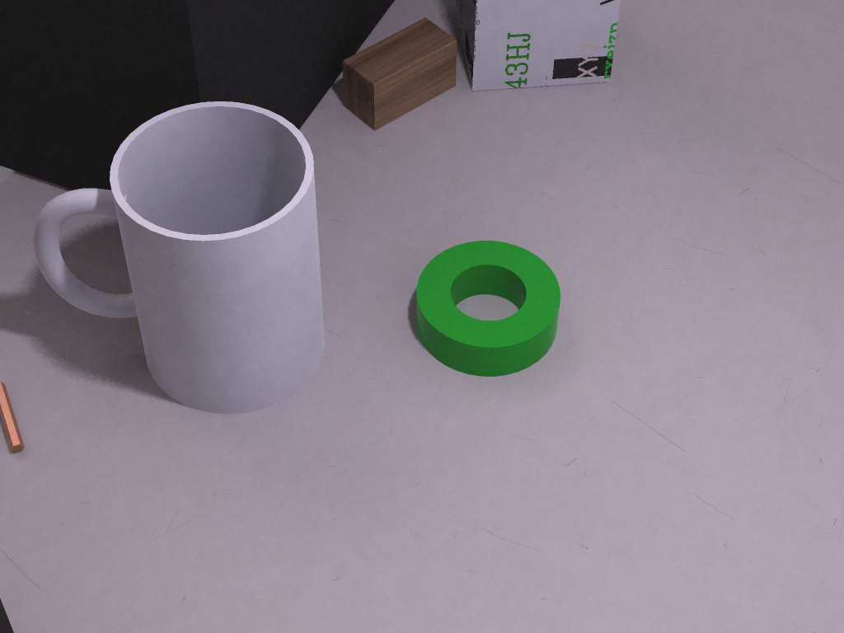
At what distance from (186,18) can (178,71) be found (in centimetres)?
3.0

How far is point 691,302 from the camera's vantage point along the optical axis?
2.129 feet

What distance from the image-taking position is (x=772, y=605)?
1.805 ft

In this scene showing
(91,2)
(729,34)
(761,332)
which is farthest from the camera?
(729,34)

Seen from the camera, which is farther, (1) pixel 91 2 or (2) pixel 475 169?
(2) pixel 475 169

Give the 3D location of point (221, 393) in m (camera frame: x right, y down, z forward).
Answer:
(-0.081, 0.031, 0.596)

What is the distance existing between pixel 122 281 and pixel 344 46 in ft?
0.571

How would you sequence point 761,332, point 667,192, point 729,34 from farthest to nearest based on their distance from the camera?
point 729,34, point 667,192, point 761,332

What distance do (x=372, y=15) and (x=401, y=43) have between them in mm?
51

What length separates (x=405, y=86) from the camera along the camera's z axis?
0.716m

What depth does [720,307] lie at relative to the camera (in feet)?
2.124

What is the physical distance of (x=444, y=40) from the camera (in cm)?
72.1

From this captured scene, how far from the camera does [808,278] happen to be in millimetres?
659

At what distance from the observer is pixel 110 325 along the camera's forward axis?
637 millimetres

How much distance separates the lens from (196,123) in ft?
1.911

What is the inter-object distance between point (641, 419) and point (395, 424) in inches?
3.97

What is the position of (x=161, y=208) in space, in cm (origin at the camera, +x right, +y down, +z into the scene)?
(-10.6, -4.4, 60.3)

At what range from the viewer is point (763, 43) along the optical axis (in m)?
0.768

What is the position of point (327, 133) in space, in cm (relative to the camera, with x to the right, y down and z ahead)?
(-4.6, -8.9, 71.9)

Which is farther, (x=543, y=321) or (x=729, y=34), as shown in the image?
(x=729, y=34)

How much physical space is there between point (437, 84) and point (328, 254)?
120mm

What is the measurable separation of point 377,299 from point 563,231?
0.309ft
